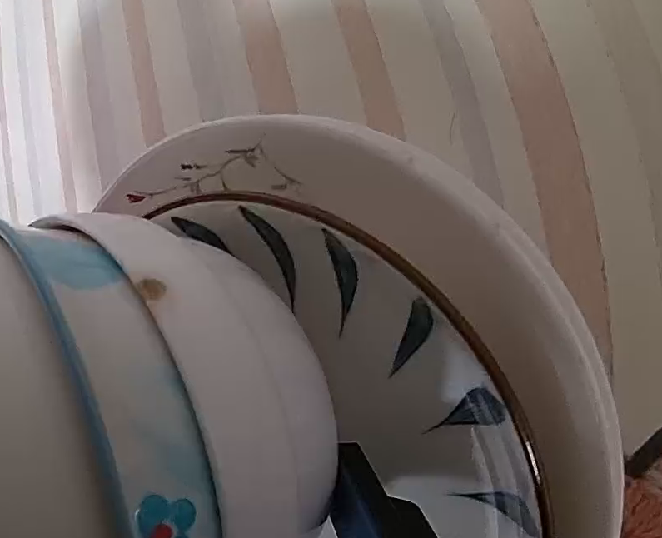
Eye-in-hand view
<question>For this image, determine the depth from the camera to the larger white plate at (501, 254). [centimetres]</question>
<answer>About 9.8cm from the camera.</answer>
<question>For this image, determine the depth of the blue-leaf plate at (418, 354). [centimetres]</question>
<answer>About 11.0cm from the camera.</answer>
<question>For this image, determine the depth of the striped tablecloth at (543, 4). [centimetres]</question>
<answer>About 10.5cm from the camera.</answer>
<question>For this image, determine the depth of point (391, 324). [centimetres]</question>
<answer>About 11.2cm from the camera.</answer>
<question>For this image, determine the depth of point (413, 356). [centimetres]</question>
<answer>About 11.1cm from the camera.</answer>
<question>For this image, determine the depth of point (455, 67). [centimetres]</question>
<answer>About 12.1cm from the camera.</answer>
